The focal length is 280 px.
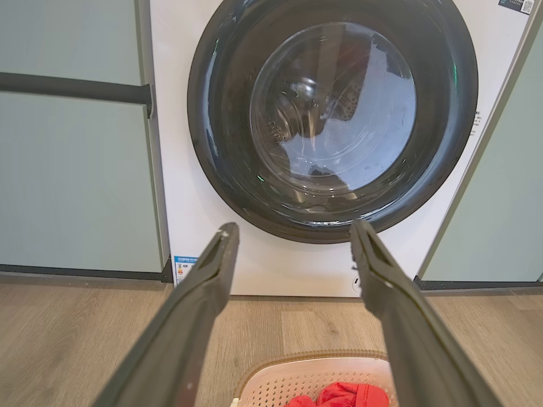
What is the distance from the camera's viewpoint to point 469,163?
1.833 feet

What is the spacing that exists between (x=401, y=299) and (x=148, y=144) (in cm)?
53.0

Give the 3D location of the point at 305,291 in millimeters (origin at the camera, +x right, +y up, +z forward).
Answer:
(87, -222, 718)

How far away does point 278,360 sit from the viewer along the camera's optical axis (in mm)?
455

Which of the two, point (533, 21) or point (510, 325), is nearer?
point (533, 21)

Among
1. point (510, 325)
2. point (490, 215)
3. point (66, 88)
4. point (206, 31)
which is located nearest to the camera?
point (206, 31)

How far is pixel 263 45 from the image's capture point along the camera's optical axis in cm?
42.6

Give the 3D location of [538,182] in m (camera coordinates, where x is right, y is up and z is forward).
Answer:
(0.635, 0.048, 0.598)

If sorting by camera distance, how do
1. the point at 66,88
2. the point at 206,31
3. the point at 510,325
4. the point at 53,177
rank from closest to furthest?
1. the point at 206,31
2. the point at 66,88
3. the point at 53,177
4. the point at 510,325

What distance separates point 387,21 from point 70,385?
2.753 ft

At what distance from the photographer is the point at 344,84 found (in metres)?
0.482

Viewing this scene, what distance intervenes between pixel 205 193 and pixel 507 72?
0.612 meters

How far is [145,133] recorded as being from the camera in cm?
50.8

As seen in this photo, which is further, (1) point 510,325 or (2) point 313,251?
(1) point 510,325

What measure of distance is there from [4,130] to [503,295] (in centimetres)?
131.4

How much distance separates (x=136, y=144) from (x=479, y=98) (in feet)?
2.068

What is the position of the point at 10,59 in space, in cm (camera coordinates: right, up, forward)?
(-39.6, 21.9, 44.1)

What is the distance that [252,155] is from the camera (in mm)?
524

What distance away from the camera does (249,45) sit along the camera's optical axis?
0.419 meters

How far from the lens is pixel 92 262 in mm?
671

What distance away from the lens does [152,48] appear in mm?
434

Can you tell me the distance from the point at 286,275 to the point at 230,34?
509mm

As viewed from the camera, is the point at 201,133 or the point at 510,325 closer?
the point at 201,133
